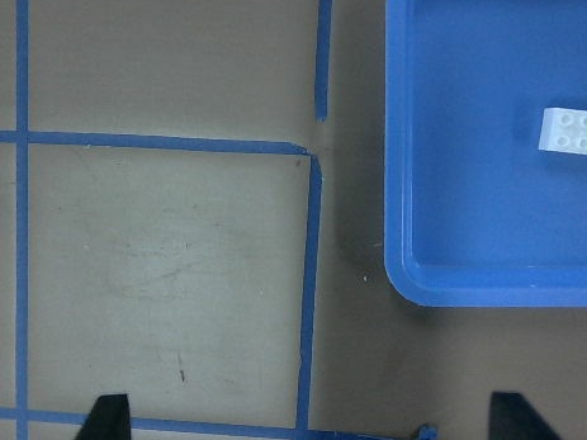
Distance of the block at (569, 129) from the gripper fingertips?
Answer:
36.2 cm
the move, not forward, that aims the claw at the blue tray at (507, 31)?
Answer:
16.9 cm to the right, then 14.4 cm up
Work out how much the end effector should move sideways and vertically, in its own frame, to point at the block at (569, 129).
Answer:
21.0 cm to the right, then 6.9 cm up
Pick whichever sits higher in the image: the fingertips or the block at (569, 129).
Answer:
the block at (569, 129)
